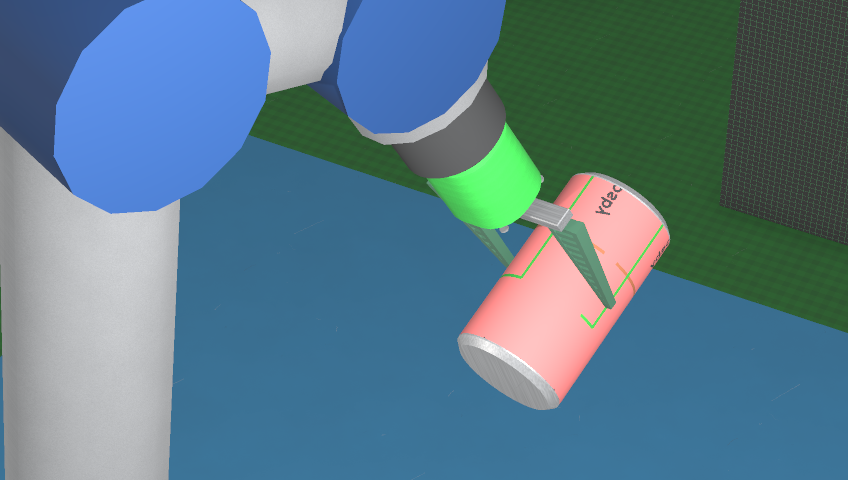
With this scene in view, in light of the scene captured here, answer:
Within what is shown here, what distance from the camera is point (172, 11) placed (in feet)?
2.36

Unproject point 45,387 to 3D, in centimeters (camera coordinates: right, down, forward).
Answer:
(-16.0, 6.3, 83.0)

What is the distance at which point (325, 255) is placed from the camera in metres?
1.66

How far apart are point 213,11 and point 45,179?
0.327ft

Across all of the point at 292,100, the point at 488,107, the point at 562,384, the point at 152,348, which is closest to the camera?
the point at 152,348

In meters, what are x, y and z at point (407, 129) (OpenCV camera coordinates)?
(-0.008, -0.051, 0.907)

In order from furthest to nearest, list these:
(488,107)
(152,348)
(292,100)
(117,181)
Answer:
1. (292,100)
2. (488,107)
3. (152,348)
4. (117,181)

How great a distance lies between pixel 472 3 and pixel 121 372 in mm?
231

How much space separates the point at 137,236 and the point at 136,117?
72 mm

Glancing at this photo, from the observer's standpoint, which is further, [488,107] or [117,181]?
[488,107]

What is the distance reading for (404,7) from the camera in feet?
2.83

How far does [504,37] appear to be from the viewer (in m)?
3.25

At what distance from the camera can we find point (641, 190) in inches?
115.86

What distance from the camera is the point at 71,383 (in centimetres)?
82.6

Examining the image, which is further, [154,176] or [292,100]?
[292,100]

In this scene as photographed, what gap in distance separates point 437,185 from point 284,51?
0.20m

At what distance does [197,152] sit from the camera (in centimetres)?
76.6

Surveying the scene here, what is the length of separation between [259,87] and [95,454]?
19.0 centimetres

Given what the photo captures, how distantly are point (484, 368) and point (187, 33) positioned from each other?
0.39 m

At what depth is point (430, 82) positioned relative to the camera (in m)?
0.90

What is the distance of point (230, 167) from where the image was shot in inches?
69.07

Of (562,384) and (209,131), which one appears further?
(562,384)

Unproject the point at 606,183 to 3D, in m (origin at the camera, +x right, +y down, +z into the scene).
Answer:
(0.100, -0.031, 1.072)
